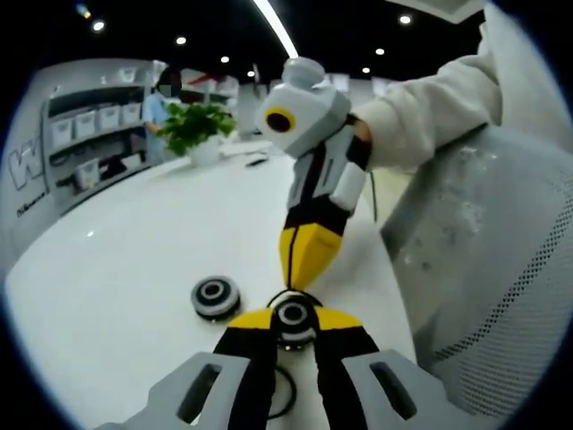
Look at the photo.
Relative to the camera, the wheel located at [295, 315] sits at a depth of 12.2 cm.
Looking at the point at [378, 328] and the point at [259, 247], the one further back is the point at [259, 247].
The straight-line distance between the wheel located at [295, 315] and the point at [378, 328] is 7.0 cm.
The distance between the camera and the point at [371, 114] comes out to 17.2 cm.
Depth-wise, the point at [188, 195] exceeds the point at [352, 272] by 23.0 cm.
